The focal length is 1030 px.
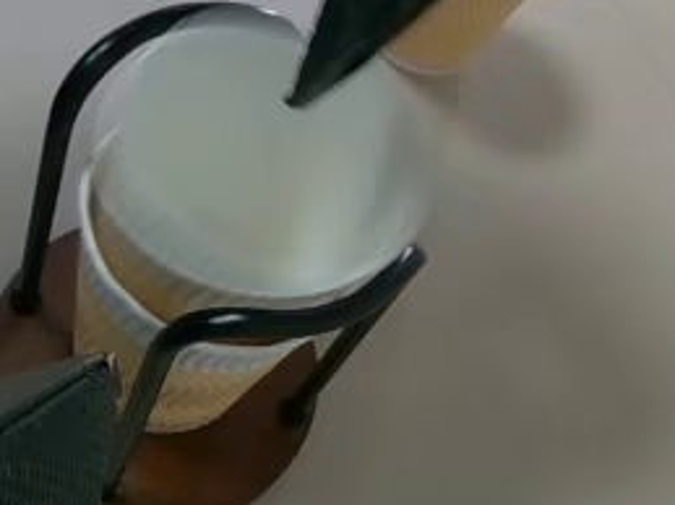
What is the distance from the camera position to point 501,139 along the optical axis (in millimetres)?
441

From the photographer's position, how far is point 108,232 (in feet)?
0.763

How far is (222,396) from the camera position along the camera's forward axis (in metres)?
0.280

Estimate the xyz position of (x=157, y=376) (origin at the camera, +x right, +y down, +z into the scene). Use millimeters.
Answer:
(-40, 28, 233)

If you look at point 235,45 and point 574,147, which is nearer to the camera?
point 235,45

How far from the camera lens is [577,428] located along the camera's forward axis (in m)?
0.381

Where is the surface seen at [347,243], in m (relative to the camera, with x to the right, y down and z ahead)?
(0.003, -0.002, 0.237)

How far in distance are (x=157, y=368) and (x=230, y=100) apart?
0.063 metres

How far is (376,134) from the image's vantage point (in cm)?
24.5

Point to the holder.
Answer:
(168, 404)

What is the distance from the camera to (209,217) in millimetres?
231

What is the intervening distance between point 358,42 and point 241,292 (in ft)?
0.196

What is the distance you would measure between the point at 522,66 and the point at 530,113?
26mm

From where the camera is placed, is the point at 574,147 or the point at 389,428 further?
the point at 574,147

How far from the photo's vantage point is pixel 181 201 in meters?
0.229

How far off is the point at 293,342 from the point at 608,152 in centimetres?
26.0

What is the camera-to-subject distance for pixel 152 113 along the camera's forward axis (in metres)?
0.227
